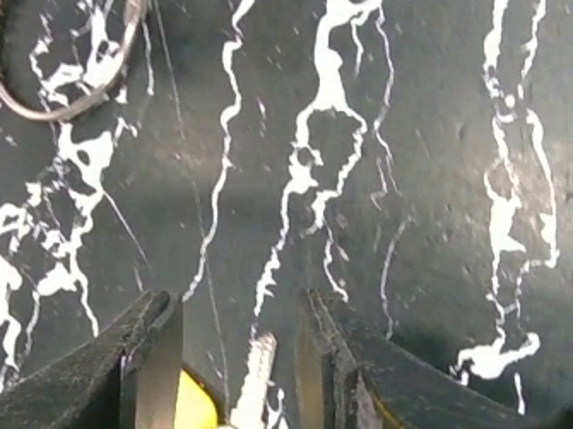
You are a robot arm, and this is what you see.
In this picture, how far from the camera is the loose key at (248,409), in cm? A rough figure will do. 22 centimeters
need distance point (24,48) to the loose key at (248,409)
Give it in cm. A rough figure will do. 18 centimeters
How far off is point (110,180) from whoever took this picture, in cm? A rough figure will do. 26 centimeters
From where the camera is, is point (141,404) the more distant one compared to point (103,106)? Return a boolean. False
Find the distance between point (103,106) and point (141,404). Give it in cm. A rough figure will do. 18 centimeters
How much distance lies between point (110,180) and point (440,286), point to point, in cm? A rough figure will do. 13 centimeters
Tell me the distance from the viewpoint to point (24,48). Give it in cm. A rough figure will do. 28 centimeters
